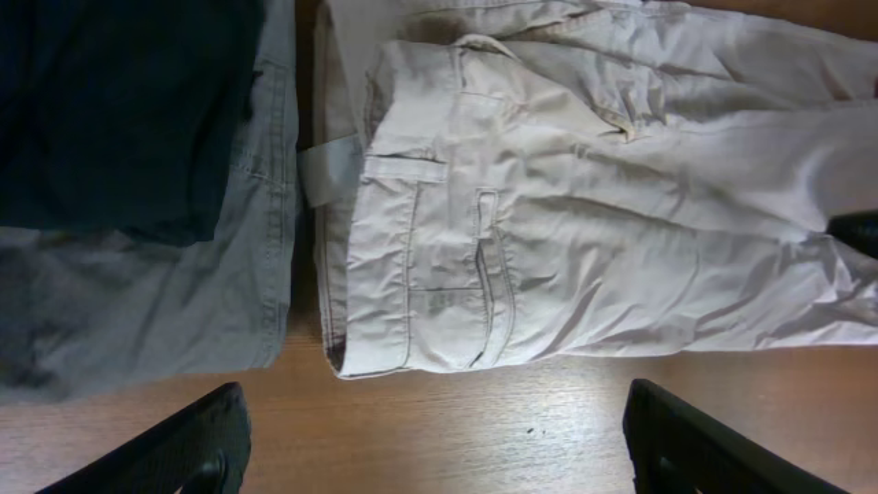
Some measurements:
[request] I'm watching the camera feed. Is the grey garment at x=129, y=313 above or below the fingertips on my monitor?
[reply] above
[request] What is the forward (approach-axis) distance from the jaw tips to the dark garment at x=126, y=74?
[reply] approx. 12.8 cm
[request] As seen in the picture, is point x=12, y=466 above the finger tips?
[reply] no
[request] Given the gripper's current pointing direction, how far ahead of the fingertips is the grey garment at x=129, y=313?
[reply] approx. 11.1 cm
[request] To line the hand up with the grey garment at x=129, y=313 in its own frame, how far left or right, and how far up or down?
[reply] left by 15.3 cm, then down by 5.3 cm
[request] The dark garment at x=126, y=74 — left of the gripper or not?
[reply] yes
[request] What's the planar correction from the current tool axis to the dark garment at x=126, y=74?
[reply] left by 13.1 cm, then up by 5.6 cm
